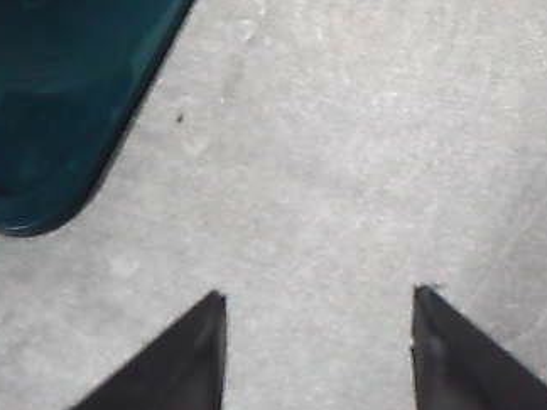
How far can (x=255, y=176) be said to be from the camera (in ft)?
0.934

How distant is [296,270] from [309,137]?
0.051m

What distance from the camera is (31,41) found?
0.310m

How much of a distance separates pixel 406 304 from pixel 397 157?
54 mm

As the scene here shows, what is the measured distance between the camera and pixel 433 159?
27.8cm

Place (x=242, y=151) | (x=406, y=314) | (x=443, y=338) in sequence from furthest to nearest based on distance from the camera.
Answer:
(x=242, y=151)
(x=406, y=314)
(x=443, y=338)

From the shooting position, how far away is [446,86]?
0.941 feet

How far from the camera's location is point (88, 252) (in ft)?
0.927

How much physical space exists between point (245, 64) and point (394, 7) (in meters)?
0.064

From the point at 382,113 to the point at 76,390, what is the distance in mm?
145

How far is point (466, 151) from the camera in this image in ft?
0.911

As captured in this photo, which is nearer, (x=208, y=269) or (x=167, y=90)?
(x=208, y=269)

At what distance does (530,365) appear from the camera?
0.828ft

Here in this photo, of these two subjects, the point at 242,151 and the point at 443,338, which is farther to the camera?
the point at 242,151

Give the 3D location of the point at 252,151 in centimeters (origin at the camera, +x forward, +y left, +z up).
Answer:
(28.8, 0.8, 2.0)

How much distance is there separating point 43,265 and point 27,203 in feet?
0.076

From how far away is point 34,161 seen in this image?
291mm

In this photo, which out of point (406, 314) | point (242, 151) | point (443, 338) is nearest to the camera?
point (443, 338)

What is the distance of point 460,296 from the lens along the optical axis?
262 mm

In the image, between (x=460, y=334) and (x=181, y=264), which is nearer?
(x=460, y=334)

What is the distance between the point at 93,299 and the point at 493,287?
139 mm

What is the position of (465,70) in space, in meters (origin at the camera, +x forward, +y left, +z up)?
(0.288, -0.074, 0.052)

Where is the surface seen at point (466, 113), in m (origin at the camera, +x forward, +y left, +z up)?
(0.282, -0.073, 0.034)
